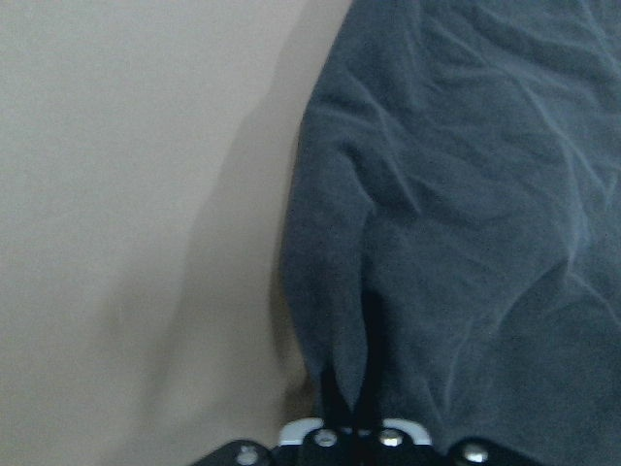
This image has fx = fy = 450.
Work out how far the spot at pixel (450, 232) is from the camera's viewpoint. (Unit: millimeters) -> 189 mm.
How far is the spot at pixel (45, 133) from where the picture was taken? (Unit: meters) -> 0.129 m.
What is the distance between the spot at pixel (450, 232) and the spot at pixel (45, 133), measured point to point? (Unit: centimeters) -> 15.0 cm.
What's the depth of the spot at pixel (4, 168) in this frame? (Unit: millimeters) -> 123 mm.
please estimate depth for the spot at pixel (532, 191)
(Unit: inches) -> 8.2 in.
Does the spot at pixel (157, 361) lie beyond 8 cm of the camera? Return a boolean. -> True
